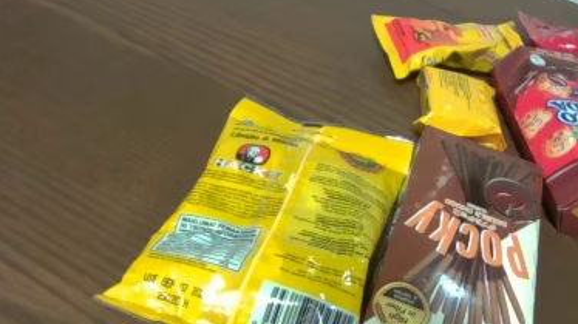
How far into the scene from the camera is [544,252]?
279mm

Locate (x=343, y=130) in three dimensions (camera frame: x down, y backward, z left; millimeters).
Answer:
(-19, -319, -35)

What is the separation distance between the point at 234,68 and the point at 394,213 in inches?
6.71

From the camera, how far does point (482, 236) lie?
0.243 meters

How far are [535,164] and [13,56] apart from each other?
33.9 centimetres

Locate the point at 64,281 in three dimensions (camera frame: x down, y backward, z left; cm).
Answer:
(5.6, -23.5, 10.4)

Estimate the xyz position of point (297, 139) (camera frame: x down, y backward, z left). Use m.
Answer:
(-0.012, -0.292, -0.006)

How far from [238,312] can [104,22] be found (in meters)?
0.272

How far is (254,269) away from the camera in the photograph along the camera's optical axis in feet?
0.704

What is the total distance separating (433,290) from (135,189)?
0.166 m

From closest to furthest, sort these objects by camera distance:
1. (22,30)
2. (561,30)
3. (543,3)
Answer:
(22,30) → (561,30) → (543,3)

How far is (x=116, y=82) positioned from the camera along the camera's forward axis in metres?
0.342

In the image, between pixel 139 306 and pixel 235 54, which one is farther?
pixel 235 54

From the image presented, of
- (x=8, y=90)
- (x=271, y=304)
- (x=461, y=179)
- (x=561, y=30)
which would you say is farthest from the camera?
(x=561, y=30)

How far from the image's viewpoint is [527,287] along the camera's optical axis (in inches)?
8.91

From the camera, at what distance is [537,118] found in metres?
0.313

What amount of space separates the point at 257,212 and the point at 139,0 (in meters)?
0.249

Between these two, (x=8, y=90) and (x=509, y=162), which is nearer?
(x=509, y=162)

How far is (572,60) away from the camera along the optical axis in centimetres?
35.3

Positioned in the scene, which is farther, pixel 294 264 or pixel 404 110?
pixel 404 110

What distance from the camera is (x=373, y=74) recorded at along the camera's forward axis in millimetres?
384

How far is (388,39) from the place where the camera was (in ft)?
1.276

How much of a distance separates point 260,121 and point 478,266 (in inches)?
6.01
